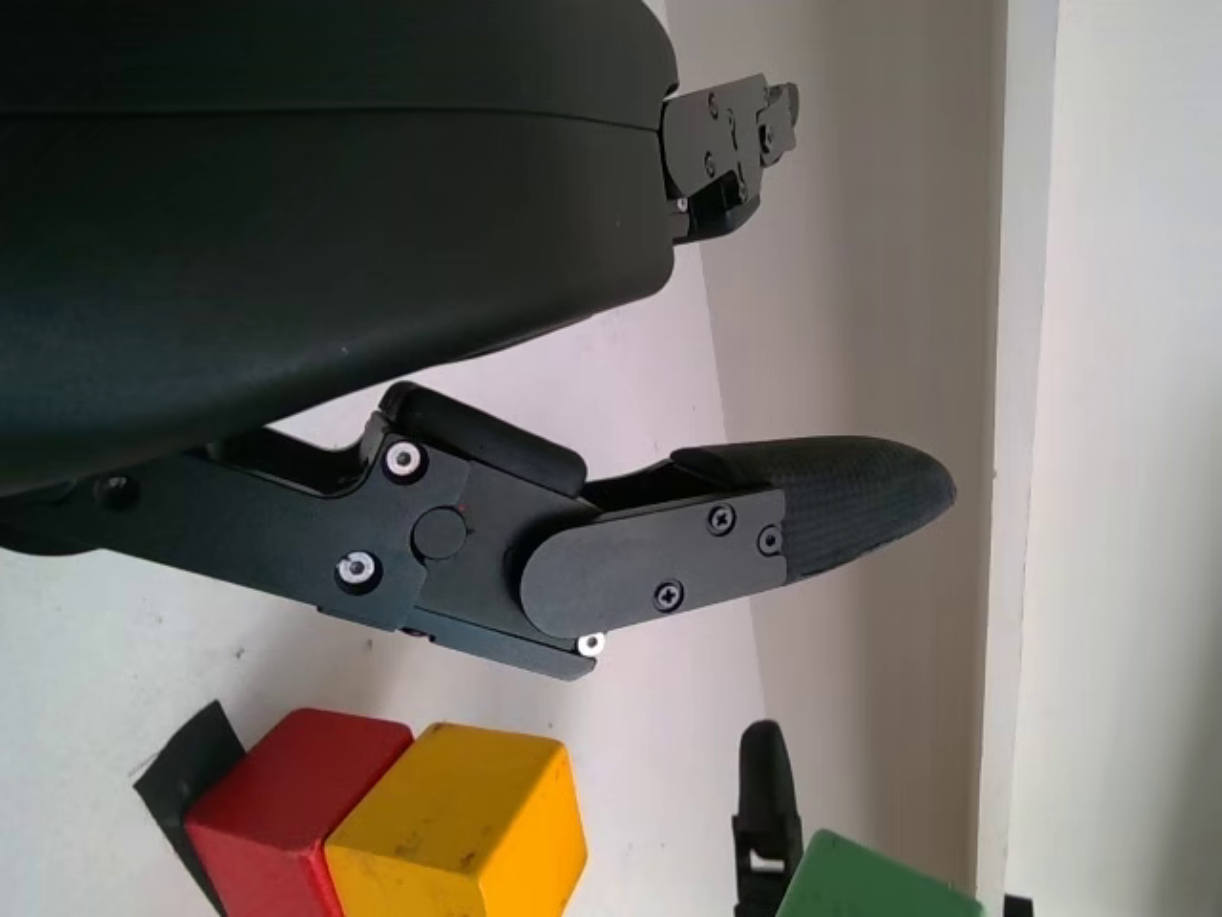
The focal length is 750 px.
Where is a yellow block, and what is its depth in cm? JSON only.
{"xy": [468, 830], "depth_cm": 16.5}
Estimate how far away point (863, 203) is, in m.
0.494
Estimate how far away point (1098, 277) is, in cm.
47.1
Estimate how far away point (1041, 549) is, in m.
0.562
